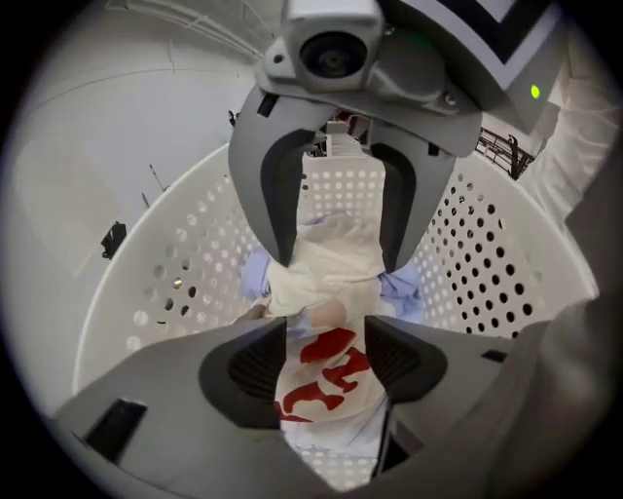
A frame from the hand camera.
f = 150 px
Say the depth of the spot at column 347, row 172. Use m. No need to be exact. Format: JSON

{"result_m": 0.17}

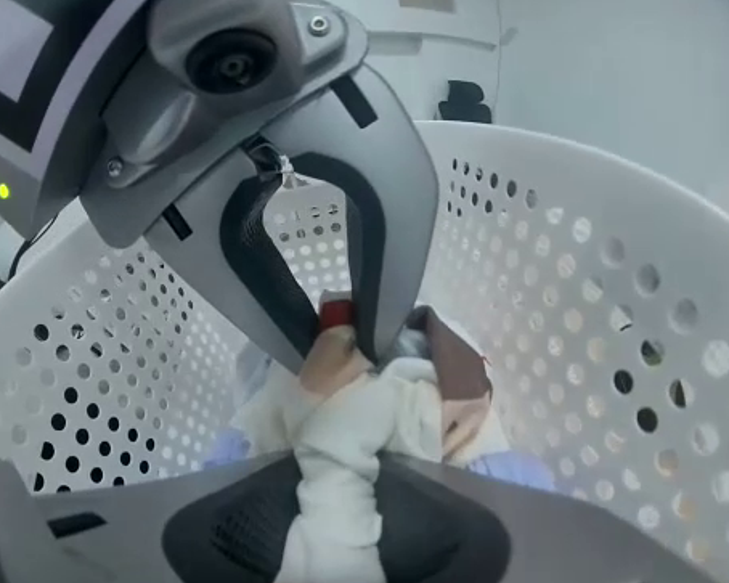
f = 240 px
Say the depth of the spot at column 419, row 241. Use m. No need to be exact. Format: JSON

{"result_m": 0.09}

